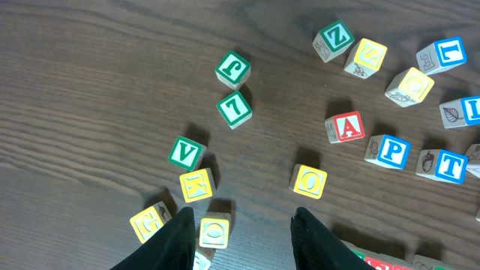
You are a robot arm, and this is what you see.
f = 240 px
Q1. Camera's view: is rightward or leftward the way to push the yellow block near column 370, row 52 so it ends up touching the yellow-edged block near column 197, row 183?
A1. leftward

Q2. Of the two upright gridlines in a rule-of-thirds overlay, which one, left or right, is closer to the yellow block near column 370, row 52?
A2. right

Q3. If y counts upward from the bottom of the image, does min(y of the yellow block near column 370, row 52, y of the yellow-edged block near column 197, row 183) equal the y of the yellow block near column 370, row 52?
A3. no

